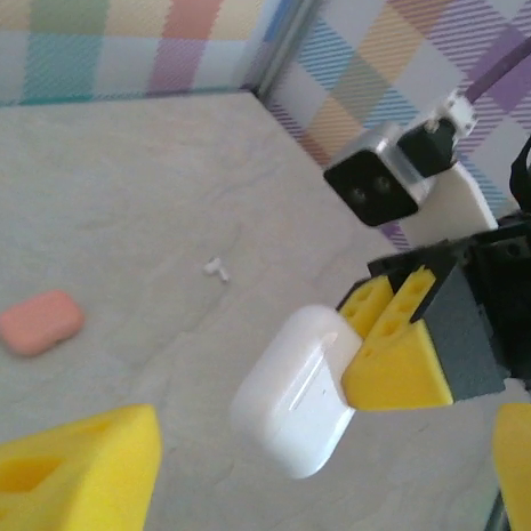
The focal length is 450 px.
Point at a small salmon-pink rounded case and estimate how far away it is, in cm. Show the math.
Position in the image: (39, 321)
Endpoints: (26, 299), (53, 347)
Size in pixels = sqrt((53 - 26)^2 + (347 - 299)^2) = 55 px
True size ≈ 4.6 cm
Depth = focal length * true size / size in pixels = 450 * 4.6 / 55 = 37.6 cm
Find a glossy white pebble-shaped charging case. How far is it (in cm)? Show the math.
Position in the image: (302, 389)
Endpoints: (264, 450), (351, 326)
Size in pixels = sqrt((351 - 264)^2 + (450 - 326)^2) = 151 px
True size ≈ 5.4 cm
Depth = focal length * true size / size in pixels = 450 * 5.4 / 151 = 16.1 cm
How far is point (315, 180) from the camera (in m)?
0.751
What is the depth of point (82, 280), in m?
0.429
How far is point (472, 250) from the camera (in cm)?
19.6
